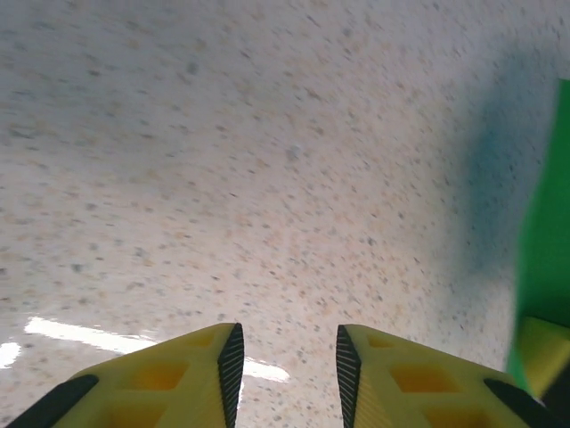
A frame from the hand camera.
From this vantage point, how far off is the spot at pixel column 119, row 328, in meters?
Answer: 0.167
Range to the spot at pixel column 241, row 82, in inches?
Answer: 6.7
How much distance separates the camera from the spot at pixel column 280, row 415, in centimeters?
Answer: 20.8
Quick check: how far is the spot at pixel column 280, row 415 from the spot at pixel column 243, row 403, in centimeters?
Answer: 2.7
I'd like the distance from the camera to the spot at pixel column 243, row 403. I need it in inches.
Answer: 7.8
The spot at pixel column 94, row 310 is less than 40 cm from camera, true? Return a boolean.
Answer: true
